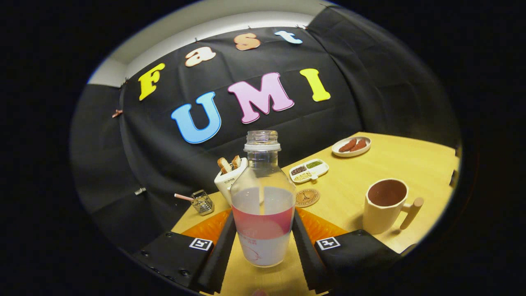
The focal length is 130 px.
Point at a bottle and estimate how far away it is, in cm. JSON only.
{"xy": [261, 189], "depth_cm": 10.3}
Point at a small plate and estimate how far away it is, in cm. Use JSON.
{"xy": [349, 153], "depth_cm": 53.4}
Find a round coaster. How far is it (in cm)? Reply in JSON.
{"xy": [307, 196], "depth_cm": 39.9}
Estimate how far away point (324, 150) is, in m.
0.741
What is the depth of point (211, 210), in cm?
48.8
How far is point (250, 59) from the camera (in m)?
0.695
